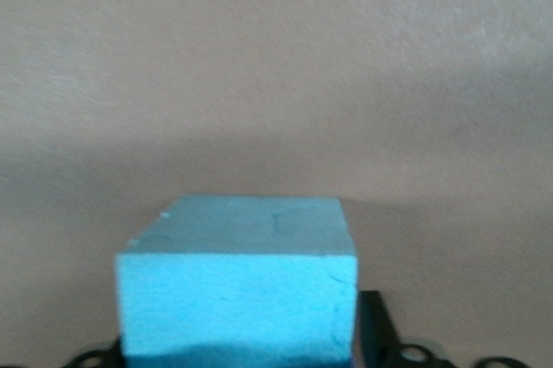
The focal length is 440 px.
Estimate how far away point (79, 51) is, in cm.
15.9
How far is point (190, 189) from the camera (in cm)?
16.5
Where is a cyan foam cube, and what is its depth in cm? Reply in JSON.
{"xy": [238, 291], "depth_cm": 10.9}
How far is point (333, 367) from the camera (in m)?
0.115
